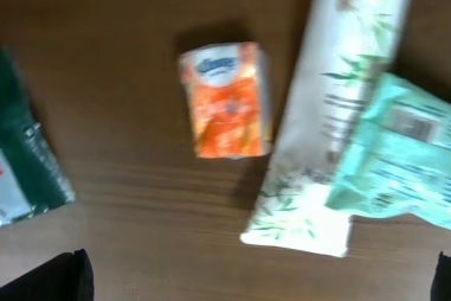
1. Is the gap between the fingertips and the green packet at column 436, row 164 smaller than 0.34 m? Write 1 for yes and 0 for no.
1
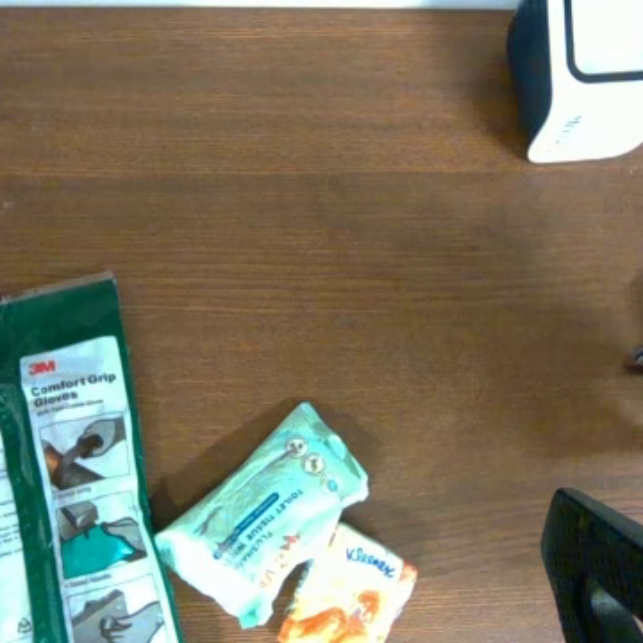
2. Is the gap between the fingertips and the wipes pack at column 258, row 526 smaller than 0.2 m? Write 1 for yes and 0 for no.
0
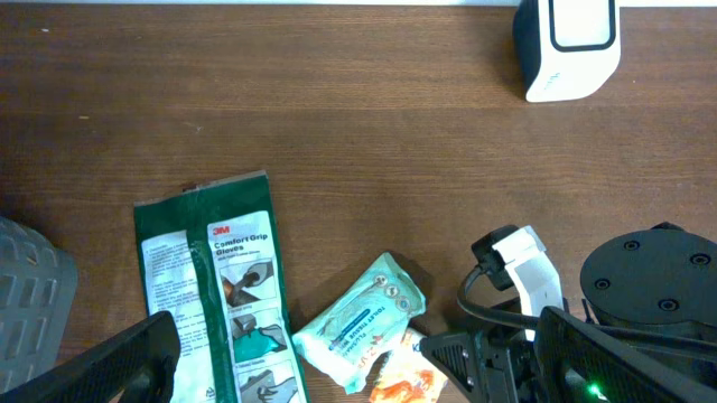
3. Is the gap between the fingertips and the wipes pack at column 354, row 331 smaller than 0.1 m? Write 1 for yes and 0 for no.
0
